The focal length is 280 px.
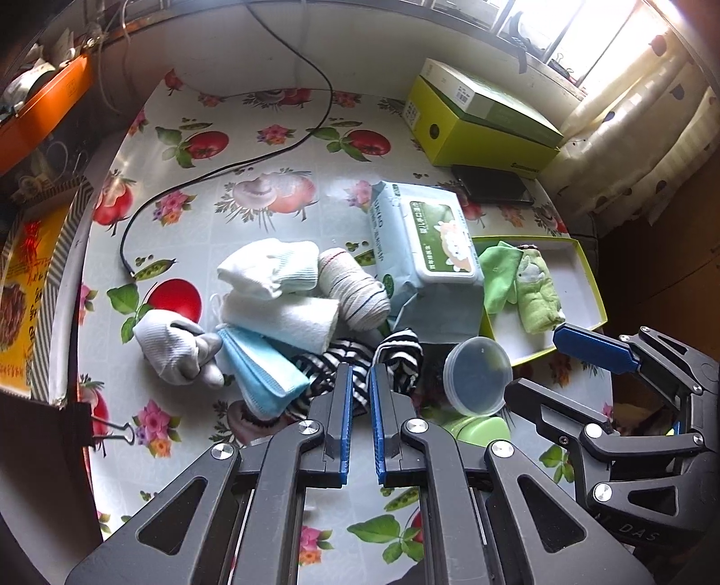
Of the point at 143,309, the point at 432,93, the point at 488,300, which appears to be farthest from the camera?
the point at 432,93

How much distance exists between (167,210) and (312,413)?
318mm

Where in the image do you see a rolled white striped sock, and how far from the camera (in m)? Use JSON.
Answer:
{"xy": [356, 288], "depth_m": 0.235}

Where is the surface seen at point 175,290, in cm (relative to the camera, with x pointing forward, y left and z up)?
(24.1, 18.8, 1.2)

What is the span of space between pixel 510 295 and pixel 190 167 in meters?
0.451

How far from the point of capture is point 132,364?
0.205 metres

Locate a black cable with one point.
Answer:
(236,165)

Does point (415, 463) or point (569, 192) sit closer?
point (415, 463)

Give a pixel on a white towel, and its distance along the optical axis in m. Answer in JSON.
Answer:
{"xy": [288, 322], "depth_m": 0.224}

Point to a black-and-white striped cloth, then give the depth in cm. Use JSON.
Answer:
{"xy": [396, 356], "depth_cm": 22.2}

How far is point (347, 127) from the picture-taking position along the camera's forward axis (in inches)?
14.90

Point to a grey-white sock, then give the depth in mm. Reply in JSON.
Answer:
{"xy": [173, 347], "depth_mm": 177}

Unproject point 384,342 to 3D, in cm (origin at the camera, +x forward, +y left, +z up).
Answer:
(22.7, -2.2, -3.3)

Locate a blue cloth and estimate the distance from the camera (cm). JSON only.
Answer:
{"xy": [261, 365], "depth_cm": 20.3}

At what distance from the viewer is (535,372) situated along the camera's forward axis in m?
0.294

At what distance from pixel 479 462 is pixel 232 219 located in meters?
0.312

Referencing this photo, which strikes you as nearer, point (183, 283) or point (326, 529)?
point (326, 529)

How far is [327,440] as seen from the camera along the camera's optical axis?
0.248ft

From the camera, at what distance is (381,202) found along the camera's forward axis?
271mm

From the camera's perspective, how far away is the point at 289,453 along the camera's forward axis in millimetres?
68

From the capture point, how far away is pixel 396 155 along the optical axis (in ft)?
1.230

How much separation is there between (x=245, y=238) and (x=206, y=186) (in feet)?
0.342

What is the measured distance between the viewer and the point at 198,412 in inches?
8.24
